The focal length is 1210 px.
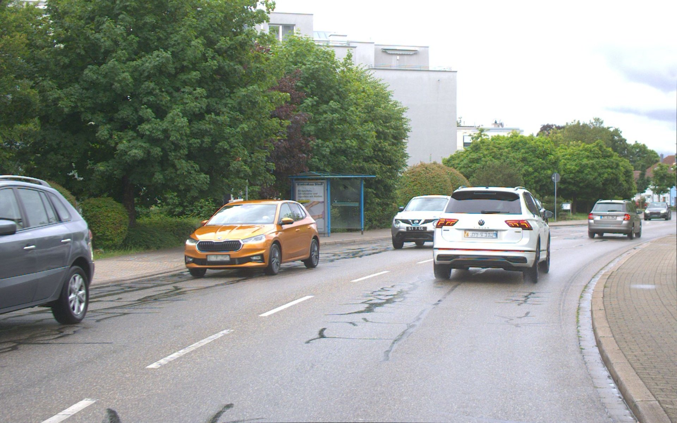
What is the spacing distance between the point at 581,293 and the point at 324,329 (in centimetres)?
702

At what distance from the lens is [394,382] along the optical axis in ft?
32.5

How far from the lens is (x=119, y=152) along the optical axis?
35258mm

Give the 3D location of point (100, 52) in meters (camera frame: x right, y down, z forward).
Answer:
(-6.28, -4.09, 32.20)

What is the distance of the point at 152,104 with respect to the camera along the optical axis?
104ft

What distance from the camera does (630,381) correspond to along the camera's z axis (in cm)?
979

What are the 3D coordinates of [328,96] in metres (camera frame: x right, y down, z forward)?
(-0.33, -4.42, 48.27)

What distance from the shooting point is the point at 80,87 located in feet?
105

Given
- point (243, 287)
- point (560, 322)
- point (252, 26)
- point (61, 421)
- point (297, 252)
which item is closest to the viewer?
point (61, 421)

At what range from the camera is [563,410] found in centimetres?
889

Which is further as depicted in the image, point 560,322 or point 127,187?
point 127,187

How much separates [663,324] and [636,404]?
5.56m

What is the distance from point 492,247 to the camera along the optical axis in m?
20.0

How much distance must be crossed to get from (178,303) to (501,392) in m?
7.93

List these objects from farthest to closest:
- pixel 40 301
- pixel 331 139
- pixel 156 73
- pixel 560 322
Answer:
pixel 331 139, pixel 156 73, pixel 560 322, pixel 40 301

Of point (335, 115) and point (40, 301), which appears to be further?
point (335, 115)

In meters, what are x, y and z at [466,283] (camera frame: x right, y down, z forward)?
(2.21, 1.29, 20.48)

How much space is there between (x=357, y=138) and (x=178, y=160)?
55.3 feet

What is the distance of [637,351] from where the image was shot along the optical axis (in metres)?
11.7

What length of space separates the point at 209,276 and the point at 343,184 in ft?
98.9

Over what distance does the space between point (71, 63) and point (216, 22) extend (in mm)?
3991

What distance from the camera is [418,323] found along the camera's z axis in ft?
47.3

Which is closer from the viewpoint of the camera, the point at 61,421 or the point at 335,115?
the point at 61,421
